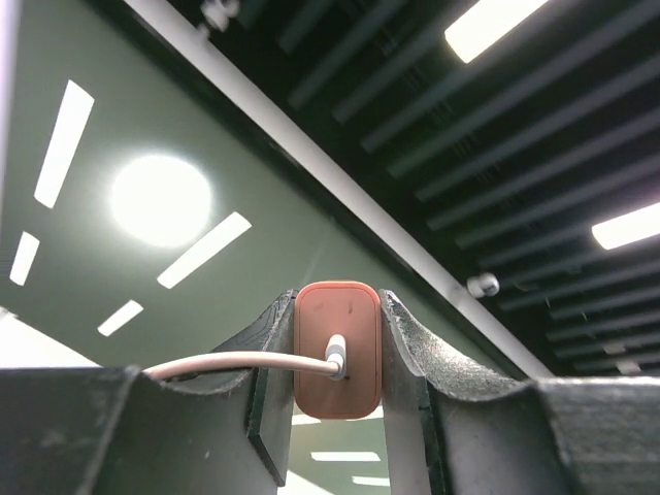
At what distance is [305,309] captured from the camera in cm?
12.8

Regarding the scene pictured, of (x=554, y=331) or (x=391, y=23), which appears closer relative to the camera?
(x=391, y=23)

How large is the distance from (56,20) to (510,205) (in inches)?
77.21

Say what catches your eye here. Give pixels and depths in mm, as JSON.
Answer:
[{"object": "small pink plug", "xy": [356, 335], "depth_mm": 126}]

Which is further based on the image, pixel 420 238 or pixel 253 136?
pixel 420 238

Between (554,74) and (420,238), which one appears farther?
(420,238)

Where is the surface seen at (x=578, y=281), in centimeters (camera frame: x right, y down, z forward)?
(126.5, 17.1, 208.1)

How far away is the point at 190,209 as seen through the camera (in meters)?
1.45

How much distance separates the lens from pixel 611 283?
6.678 feet

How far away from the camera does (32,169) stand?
3.983 feet

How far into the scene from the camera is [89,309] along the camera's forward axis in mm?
1305

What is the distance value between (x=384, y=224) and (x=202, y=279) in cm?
95.5

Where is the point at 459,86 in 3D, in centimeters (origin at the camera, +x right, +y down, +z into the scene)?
(52.0, -67.9, 167.7)

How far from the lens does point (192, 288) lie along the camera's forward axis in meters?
1.46

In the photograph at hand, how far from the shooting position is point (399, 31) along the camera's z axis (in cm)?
169.9

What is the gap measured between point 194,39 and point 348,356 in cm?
189.1

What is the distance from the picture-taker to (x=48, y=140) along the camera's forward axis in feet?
4.07

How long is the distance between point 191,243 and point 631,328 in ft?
7.46
